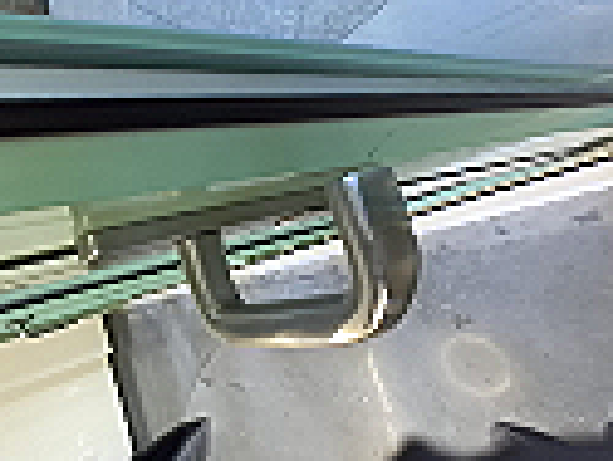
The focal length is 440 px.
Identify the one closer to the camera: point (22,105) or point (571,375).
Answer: point (22,105)
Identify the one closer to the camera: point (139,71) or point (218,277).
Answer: point (139,71)
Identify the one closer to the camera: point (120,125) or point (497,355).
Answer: point (120,125)
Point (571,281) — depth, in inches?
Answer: 43.4 inches
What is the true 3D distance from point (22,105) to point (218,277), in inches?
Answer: 5.2 inches
